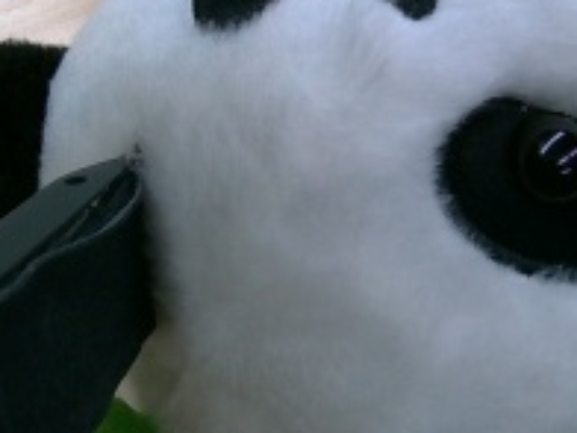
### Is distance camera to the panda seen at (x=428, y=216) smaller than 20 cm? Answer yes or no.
yes

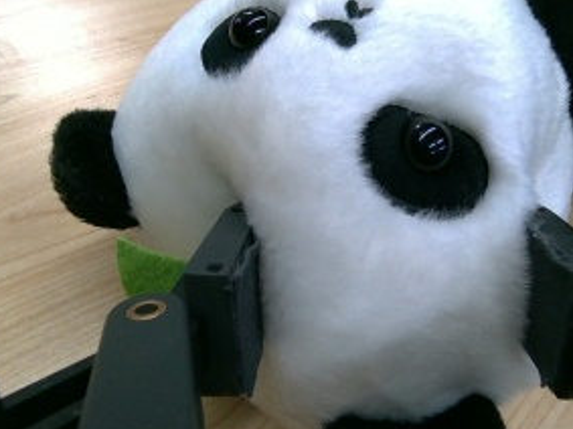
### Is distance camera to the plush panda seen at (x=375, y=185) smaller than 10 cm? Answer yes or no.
yes

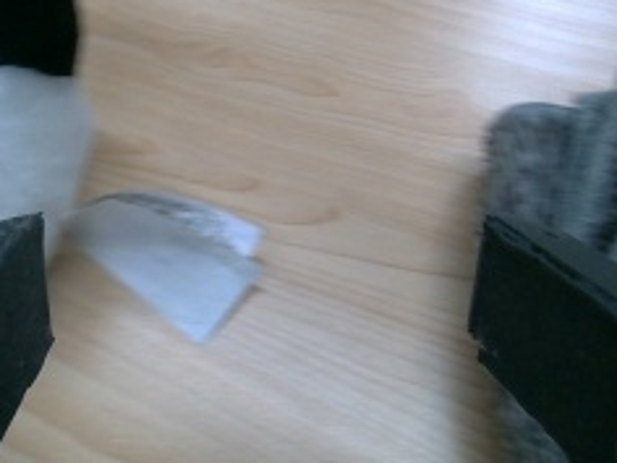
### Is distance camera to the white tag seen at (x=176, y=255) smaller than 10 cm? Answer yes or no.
no

